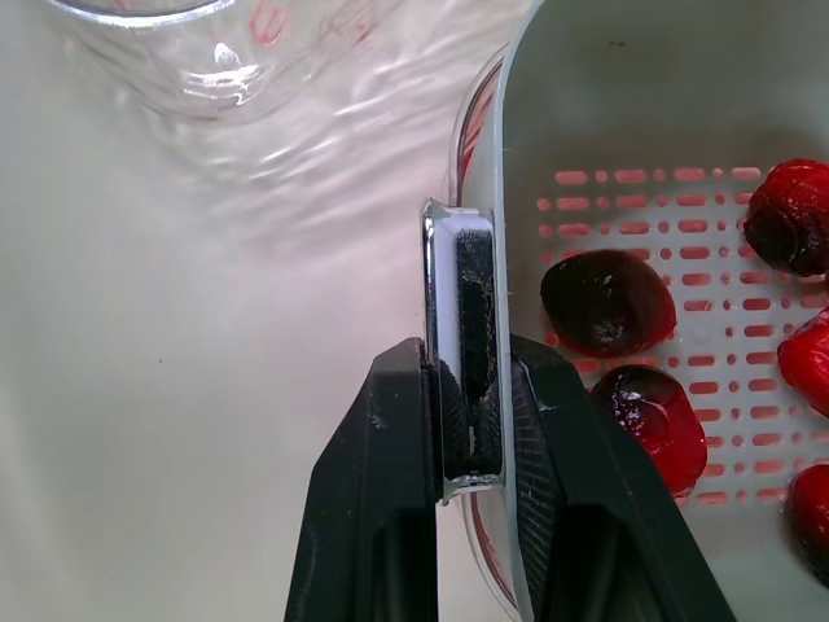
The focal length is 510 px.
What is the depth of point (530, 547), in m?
0.066
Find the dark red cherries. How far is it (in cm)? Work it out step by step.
Position in the image: (605, 299)
Endpoints: (550, 323), (664, 283)
Apparent size = sqrt((664 - 550)^2 + (323 - 283)^2) = 121 px
Physical size ≈ 3.2 cm
Distance = focal length * physical size / apparent size = 510 * 3.2 / 121 = 13.5 cm
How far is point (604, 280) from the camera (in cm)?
13.3
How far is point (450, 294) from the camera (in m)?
0.078
